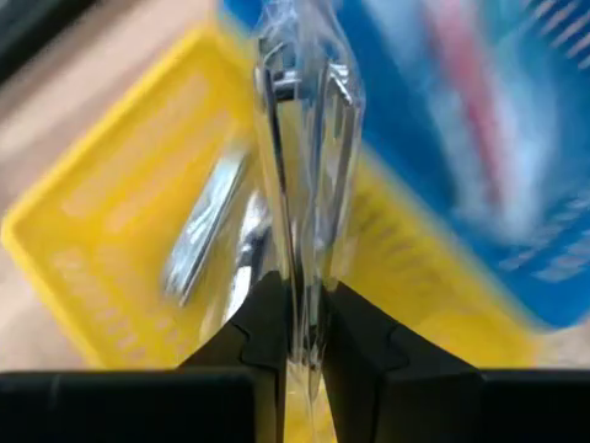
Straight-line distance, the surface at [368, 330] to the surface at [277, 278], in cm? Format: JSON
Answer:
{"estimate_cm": 3.4}
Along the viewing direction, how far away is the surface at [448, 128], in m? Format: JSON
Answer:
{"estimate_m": 0.174}
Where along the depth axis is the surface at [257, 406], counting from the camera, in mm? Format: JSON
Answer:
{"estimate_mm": 41}
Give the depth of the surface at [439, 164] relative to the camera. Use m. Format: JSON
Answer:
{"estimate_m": 0.173}
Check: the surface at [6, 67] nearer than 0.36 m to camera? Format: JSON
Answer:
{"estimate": true}
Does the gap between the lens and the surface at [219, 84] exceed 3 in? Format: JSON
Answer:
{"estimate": true}
